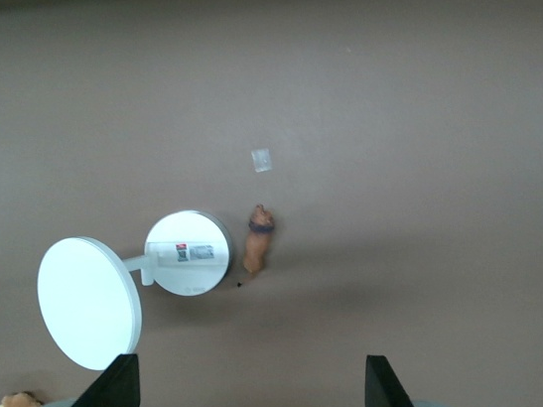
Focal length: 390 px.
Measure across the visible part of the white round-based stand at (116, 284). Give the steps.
True size ≈ 24.2 cm
Opposite edges: (46, 325), (221, 224)
Apparent size = √((221 - 46)² + (325 - 224)²) = 202 px
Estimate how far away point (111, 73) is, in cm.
54.2
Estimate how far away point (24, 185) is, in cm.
56.2
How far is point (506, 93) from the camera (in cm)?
52.8
